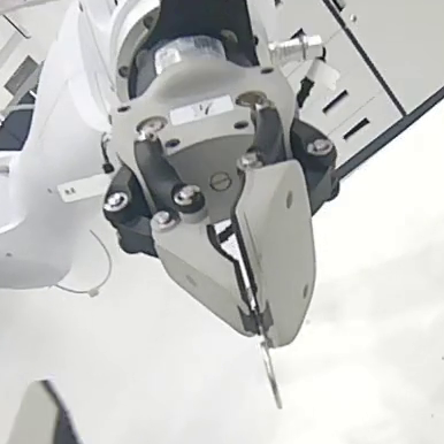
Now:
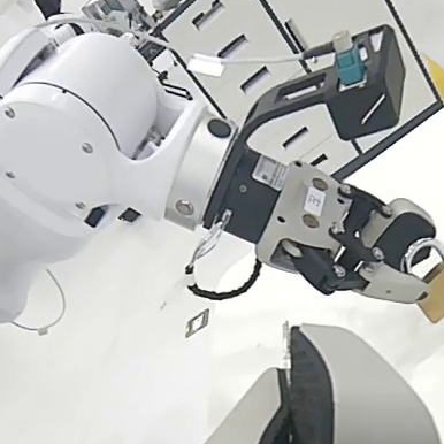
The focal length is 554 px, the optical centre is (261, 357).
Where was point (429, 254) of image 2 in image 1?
moved
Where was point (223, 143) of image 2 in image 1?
moved
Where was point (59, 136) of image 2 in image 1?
moved
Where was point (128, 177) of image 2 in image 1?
moved
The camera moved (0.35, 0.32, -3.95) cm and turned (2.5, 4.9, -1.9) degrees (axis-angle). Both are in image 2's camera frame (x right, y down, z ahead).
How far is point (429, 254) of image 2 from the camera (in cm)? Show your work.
Match in image 1: it moved, so can't triangulate
Depth by eye ≈ 39.9 cm
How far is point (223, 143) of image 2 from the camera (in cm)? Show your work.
Match in image 1: it moved, so can't triangulate
Depth by eye ≈ 33.9 cm
